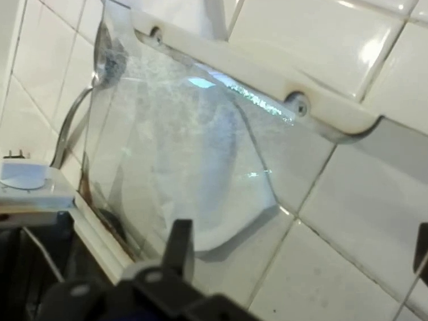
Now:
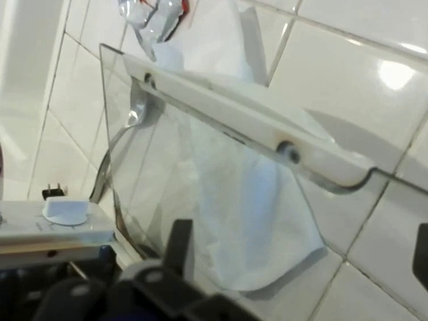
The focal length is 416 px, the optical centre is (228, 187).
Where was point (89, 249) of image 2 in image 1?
[45, 214]
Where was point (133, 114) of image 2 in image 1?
[95, 74]
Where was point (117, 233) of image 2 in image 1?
[78, 199]
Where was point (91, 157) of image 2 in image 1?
[53, 121]
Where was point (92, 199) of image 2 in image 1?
[53, 165]
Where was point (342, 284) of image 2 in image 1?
[292, 243]
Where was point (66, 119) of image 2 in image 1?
[29, 83]
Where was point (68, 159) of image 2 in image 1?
[31, 125]
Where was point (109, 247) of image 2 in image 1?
[67, 213]
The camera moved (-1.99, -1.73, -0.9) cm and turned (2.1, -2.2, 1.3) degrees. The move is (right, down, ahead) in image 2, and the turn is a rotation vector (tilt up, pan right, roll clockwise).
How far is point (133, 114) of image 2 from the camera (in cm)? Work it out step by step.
Match in image 1: (95, 74)
Lens distortion: small
With the camera's turn undone = (95, 74) rotated by (-2.1, 2.2, -1.3) degrees = (111, 94)
Shift in x = 111 - 133 = -22 px
Pixels from centre = 111 - 228 = -117 px
Depth = (focal length × move right - pixels from centre × move ahead) / shift = (416 × (-1.99) - (-117) × (-0.9)) / (-22) = (-827.84 - 105.3) / (-22) = -933.14 / (-22) = 42.4 cm
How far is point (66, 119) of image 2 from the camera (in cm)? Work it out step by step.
Match in image 1: (29, 83)
Lens distortion: small
With the camera's turn undone = (29, 83) rotated by (-2.1, 2.2, -1.3) degrees = (48, 105)
Shift in x = 48 - 66 = -18 px
Pixels from centre = 48 - 228 = -180 px
Depth = (focal length × move right - pixels from centre × move ahead) / shift = (416 × (-1.99) - (-180) × (-0.9)) / (-18) = (-827.84 - 162) / (-18) = -989.84 / (-18) = 55.0 cm
